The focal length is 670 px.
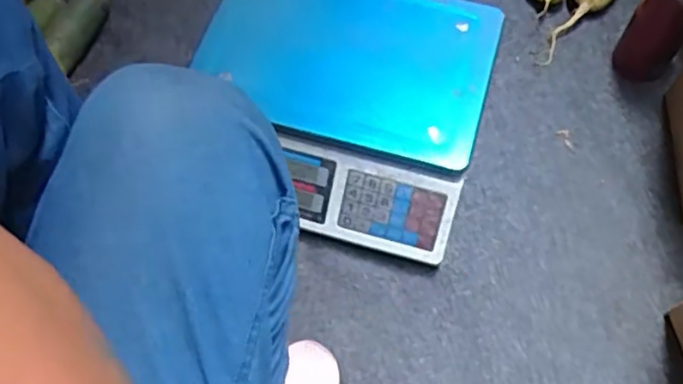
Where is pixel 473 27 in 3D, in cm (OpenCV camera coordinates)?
(15.9, -20.0, 79.3)

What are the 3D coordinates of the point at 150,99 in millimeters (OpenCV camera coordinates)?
(-95, -46, 342)

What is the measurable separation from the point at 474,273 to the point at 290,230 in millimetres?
423

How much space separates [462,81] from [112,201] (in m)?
0.501

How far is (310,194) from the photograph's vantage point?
29.72 inches

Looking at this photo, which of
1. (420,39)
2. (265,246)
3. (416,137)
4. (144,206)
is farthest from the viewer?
(420,39)

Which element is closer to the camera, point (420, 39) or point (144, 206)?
point (144, 206)

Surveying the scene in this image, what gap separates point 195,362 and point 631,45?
28.37 inches

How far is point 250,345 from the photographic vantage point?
0.367 metres

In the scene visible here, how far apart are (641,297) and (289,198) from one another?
20.82 inches

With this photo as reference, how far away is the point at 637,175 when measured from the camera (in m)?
0.805

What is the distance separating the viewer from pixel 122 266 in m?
0.331

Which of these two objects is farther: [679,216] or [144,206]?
[679,216]

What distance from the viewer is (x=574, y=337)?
733 mm

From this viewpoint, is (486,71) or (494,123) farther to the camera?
(494,123)

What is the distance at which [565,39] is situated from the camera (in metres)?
0.882

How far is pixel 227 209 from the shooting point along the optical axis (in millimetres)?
349

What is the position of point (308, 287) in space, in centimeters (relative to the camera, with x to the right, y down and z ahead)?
(-3.7, 10.9, 76.7)

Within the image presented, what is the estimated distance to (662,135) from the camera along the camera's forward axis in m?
0.831

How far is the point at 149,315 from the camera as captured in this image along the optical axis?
1.094 ft

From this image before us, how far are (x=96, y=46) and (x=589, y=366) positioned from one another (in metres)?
0.773

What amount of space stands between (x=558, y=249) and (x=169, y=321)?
54.2cm

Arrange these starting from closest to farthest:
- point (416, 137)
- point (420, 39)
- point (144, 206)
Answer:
point (144, 206)
point (416, 137)
point (420, 39)
